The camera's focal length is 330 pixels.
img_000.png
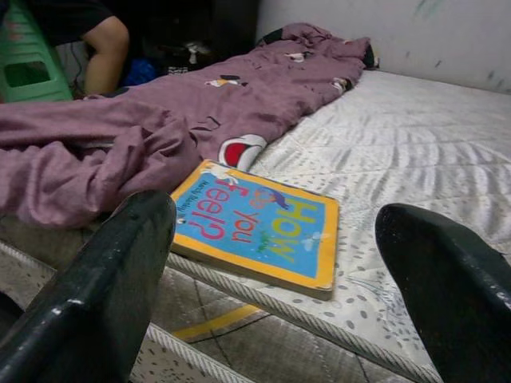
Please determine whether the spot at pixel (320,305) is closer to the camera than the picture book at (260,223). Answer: yes
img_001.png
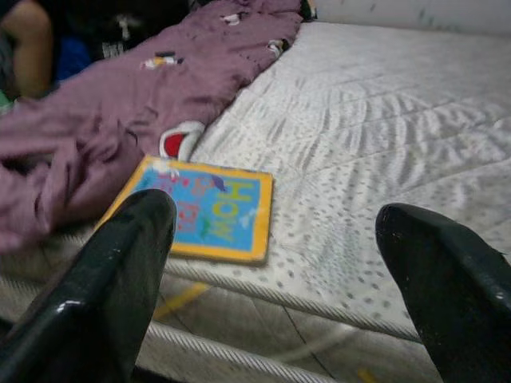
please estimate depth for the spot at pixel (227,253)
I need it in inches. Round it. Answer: around 14 inches
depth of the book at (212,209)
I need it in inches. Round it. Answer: around 16 inches
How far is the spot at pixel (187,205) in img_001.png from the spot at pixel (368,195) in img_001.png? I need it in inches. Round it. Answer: around 9 inches
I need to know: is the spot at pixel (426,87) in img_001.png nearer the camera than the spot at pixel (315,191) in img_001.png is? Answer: no
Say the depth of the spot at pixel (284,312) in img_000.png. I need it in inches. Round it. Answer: around 10 inches
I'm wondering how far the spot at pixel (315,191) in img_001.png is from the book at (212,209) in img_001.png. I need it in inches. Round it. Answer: around 6 inches
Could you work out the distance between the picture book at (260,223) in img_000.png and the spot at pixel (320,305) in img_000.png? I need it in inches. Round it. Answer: around 4 inches
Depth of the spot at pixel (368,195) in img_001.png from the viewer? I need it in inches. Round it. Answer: around 17 inches
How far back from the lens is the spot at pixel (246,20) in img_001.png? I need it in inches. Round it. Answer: around 44 inches
